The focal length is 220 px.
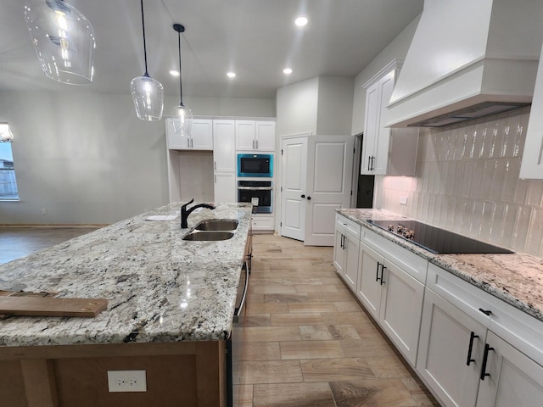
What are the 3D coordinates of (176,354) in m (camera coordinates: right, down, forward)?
(-0.29, 0.47, 0.68)

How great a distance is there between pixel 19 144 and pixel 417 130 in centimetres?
764

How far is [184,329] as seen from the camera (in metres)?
0.63

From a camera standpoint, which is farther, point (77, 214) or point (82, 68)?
point (77, 214)

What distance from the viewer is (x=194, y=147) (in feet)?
14.9

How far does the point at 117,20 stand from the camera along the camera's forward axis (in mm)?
2504

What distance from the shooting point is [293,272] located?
120 inches

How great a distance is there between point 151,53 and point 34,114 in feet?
12.6

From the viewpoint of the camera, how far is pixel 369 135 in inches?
106

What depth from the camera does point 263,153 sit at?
459 centimetres

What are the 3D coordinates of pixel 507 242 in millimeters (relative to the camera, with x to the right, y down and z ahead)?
(1569, 262, 1457)

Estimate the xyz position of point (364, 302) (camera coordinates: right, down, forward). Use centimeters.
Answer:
(91, 97, 215)

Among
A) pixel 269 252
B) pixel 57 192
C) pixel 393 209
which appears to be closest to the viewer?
pixel 393 209

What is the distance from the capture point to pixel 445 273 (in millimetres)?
1210

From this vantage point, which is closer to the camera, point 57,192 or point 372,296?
point 372,296

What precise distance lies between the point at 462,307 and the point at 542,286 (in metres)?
0.32

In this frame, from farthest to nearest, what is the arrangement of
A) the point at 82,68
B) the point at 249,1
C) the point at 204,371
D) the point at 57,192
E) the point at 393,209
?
the point at 57,192 → the point at 393,209 → the point at 249,1 → the point at 82,68 → the point at 204,371

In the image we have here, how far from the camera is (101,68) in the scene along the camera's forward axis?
365 centimetres

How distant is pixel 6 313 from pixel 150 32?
3.27 meters

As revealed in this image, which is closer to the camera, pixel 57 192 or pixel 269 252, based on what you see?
pixel 269 252

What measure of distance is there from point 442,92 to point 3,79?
22.7 feet

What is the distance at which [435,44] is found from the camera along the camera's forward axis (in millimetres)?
1518

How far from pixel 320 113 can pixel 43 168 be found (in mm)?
6218
